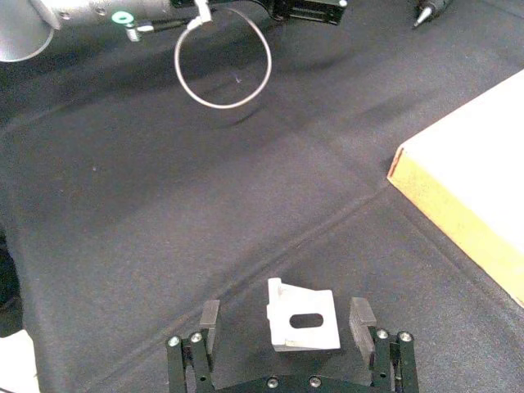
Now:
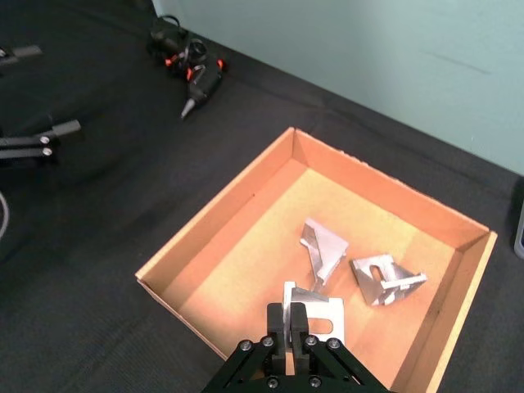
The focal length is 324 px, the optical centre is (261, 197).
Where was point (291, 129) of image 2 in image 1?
out of view
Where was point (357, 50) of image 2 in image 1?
out of view
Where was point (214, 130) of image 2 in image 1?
[448, 43]
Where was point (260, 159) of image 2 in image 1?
out of view
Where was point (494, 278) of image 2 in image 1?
out of view
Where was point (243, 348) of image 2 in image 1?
on the gripper
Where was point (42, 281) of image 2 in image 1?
[281, 142]
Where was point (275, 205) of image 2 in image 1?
out of view
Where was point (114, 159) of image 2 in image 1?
[341, 53]
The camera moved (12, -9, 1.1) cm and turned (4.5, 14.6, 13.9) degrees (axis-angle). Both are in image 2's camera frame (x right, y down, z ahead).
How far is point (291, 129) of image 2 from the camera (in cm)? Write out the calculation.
In image 1: out of view, so can't triangulate
Depth ≈ 32.2 cm
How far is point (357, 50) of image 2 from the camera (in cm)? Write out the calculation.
In image 1: out of view, so can't triangulate
Depth ≈ 64.7 cm
